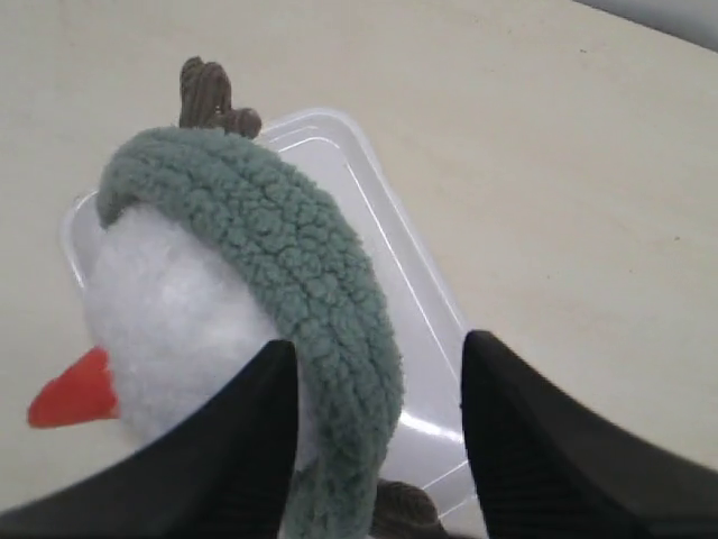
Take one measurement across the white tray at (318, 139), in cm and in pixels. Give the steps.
Real span ≈ 26.4 cm
Edge pixels: (315, 109), (463, 504)
Span in the image = √((463 - 315)² + (504 - 109)²) = 422 px
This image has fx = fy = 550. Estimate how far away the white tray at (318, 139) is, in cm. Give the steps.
Depth = focal length · real span / span in the image = 550 · 26.4 / 422 = 34.4 cm
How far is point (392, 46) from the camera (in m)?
0.403
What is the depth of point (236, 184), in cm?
14.6
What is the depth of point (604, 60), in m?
0.423
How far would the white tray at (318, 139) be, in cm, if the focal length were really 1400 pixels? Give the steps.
Depth = focal length · real span / span in the image = 1400 · 26.4 / 422 = 87.6 cm
